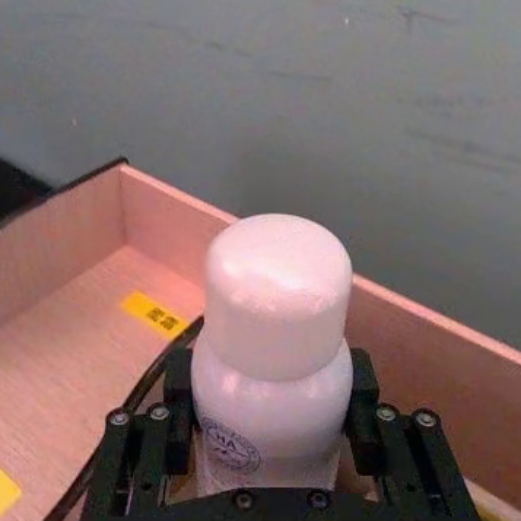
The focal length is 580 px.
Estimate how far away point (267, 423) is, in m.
0.13
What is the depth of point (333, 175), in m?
0.34
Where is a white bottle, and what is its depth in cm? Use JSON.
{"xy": [272, 364], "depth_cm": 12.7}
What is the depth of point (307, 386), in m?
0.13
